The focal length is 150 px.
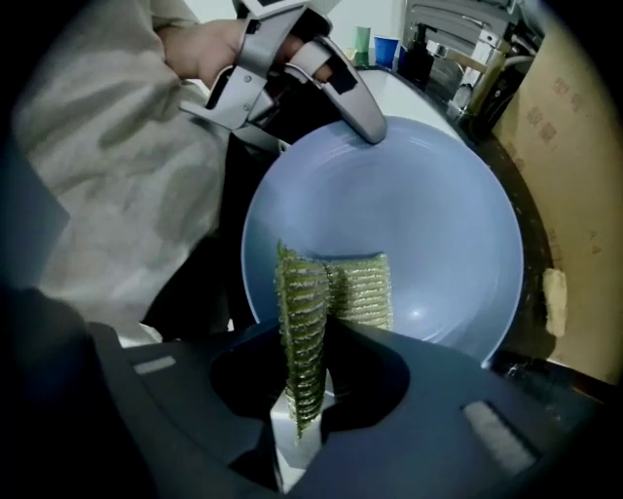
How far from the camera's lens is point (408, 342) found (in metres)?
0.051

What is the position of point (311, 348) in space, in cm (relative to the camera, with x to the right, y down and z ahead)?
(-0.2, 5.7, 7.0)

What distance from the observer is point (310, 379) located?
68mm

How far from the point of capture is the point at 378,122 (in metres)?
0.099

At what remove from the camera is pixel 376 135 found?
4.37 inches

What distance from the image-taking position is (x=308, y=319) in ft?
0.237

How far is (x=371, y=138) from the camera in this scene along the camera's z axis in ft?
0.370

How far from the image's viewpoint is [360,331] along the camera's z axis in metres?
0.067

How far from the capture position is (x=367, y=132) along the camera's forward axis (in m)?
0.107

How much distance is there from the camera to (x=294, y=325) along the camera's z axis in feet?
0.225
